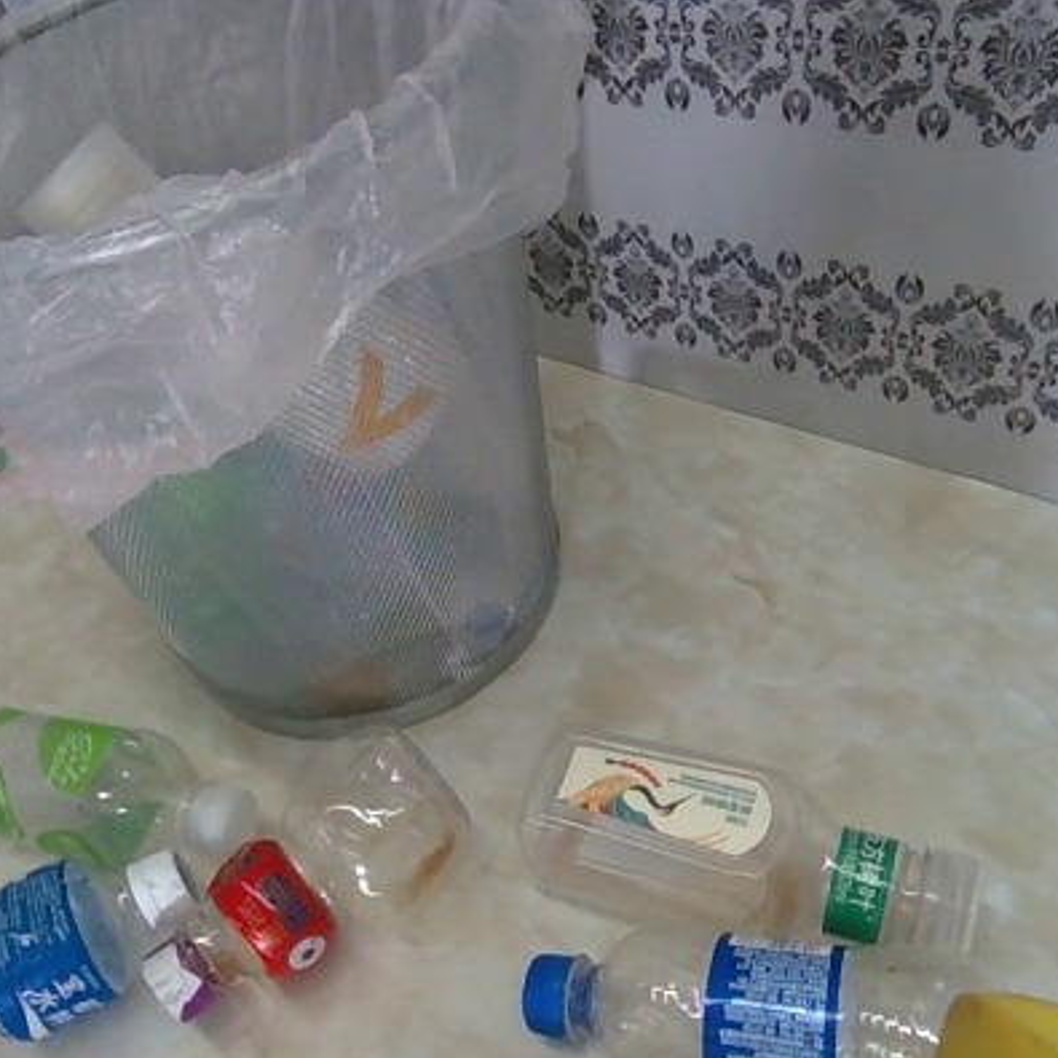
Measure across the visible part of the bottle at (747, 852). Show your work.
Actual size ≈ 15.8 cm
Endpoints: (527, 810), (979, 897)
Size in pixels = √((979 − 527)² + (897 − 810)²) = 460 px
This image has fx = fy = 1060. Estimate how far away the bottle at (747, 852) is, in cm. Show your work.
Depth = focal length × actual size / size in pixels = 1060 × 15.8 / 460 = 36.4 cm
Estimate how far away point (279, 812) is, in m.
0.50
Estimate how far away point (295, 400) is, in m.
0.35
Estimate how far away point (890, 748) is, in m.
0.45
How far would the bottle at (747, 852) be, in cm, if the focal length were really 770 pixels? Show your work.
Depth = focal length × actual size / size in pixels = 770 × 15.8 / 460 = 26.4 cm
